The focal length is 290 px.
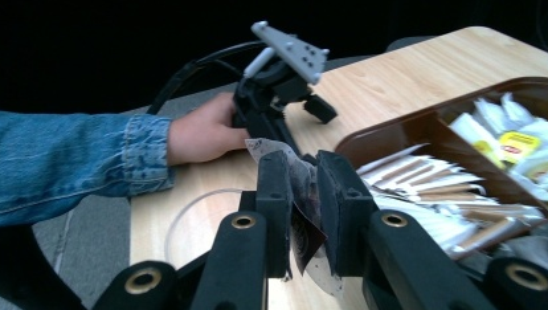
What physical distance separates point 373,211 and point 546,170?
0.802 feet

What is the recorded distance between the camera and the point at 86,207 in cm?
129.5

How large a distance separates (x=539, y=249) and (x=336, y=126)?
0.741 ft

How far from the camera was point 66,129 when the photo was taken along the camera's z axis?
0.944 feet

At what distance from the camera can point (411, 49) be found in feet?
1.52

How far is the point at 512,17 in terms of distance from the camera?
4.078ft

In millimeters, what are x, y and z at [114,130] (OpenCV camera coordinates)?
(-163, -25, 294)

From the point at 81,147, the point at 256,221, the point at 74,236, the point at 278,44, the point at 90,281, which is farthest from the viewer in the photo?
the point at 74,236

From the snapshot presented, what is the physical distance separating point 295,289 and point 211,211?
119 millimetres

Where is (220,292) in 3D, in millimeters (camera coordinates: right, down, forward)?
(-9, 24, 50)

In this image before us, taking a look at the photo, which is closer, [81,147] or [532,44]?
[81,147]

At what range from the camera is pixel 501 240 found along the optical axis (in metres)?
0.19

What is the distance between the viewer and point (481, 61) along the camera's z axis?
1.355ft

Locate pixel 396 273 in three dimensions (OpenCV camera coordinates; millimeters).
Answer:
(24, 24, 57)

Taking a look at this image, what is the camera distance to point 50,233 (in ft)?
3.99

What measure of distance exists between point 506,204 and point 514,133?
0.09 m

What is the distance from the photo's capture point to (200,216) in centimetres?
30.2

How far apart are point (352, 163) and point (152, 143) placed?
0.20 metres

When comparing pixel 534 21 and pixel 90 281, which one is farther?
pixel 534 21

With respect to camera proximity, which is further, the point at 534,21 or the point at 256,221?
the point at 534,21

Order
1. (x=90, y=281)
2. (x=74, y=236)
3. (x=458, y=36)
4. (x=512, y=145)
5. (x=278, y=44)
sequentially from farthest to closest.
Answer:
(x=74, y=236) → (x=90, y=281) → (x=458, y=36) → (x=512, y=145) → (x=278, y=44)

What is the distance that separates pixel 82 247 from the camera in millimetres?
1151

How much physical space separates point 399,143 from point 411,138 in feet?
0.05
